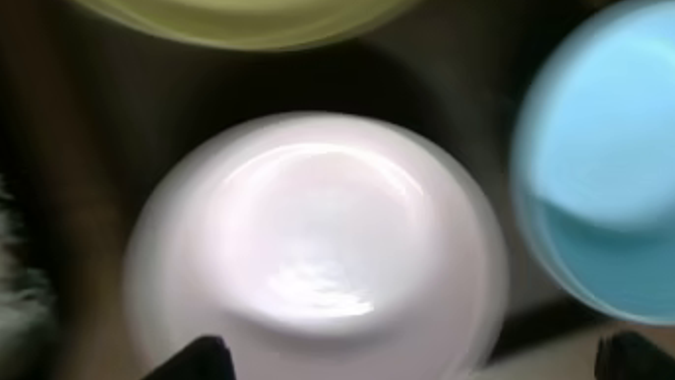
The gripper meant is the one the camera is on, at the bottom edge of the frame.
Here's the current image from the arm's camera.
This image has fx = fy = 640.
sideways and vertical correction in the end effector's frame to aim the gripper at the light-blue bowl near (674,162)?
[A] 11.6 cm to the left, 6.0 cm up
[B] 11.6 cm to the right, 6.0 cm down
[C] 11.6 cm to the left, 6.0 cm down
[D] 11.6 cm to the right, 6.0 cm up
[B]
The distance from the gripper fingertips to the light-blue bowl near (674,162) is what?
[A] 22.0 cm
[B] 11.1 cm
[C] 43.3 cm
[A]
